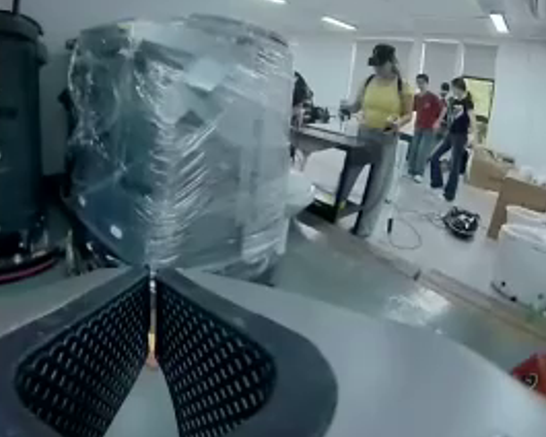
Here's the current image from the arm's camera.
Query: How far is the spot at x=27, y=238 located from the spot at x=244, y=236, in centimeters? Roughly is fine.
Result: 87
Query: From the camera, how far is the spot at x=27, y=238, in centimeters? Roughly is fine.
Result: 103
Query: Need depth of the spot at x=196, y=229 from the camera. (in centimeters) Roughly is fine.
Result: 92
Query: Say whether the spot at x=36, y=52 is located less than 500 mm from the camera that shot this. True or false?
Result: False
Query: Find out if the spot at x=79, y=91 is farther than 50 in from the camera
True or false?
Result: False
